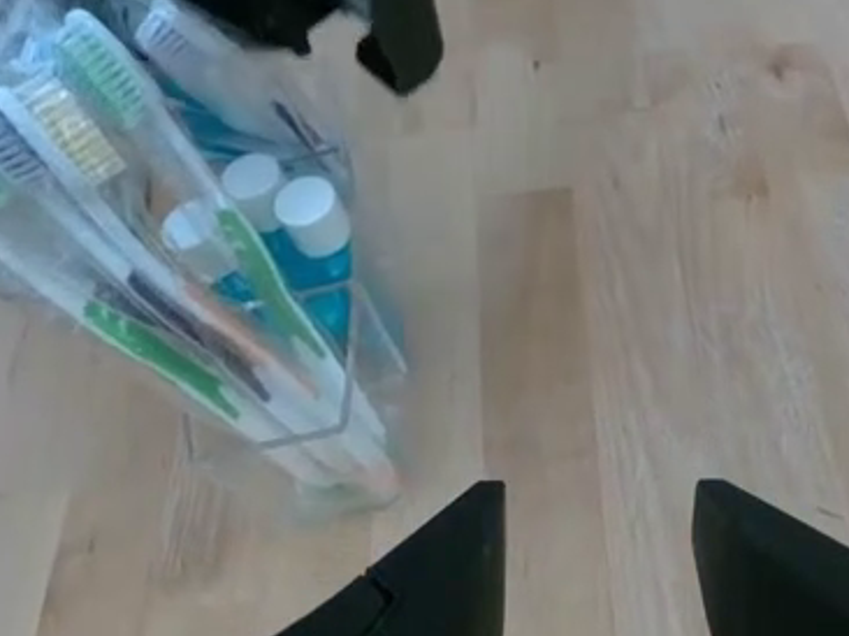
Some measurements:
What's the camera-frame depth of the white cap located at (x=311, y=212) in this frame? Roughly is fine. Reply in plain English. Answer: I'd estimate 26 cm.
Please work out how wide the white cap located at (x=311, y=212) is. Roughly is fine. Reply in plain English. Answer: That'd be about 2 cm.
